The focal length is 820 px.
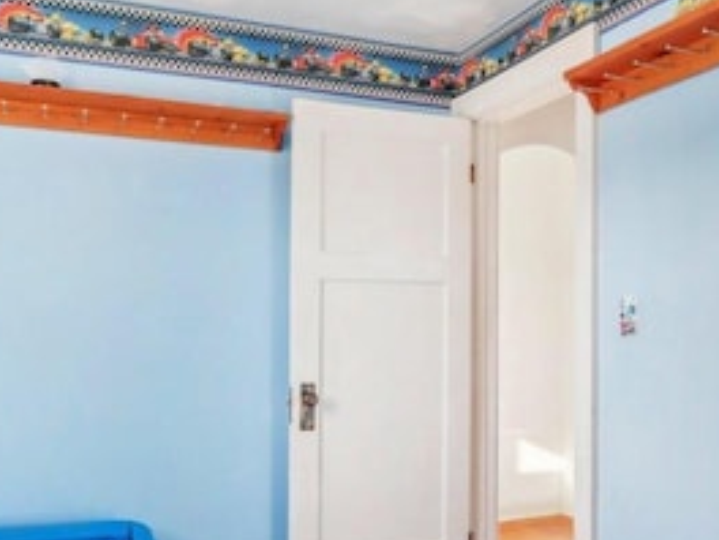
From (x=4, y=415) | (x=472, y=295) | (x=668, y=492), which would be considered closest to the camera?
(x=668, y=492)

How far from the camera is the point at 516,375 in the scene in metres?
5.43

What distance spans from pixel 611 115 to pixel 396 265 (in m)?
1.12

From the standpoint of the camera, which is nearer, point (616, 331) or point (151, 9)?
point (616, 331)

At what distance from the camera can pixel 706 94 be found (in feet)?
7.85

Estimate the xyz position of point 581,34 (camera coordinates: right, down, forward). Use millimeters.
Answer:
(805, -836, 2966)

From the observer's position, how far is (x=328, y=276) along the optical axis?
11.2 ft

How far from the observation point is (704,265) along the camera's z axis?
93.1 inches

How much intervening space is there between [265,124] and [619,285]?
1.58 meters

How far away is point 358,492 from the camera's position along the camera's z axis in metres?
3.39

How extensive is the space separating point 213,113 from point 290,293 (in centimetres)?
77

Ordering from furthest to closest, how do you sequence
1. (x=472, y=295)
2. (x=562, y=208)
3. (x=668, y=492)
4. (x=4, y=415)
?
(x=562, y=208) → (x=472, y=295) → (x=4, y=415) → (x=668, y=492)

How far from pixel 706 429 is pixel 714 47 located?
1.10 meters

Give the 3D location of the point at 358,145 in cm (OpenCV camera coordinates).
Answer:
(0, -51, 349)

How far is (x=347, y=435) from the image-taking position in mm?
3401

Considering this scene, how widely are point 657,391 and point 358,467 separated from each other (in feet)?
4.51

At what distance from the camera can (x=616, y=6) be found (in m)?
2.82

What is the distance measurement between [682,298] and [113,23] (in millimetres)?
2391

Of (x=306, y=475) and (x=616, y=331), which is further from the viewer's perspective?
(x=306, y=475)

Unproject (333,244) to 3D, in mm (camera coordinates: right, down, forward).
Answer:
(-99, -98, 3430)

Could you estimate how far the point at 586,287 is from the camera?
2.86 metres

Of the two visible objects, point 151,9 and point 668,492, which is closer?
point 668,492

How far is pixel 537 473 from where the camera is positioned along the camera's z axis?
5.40m
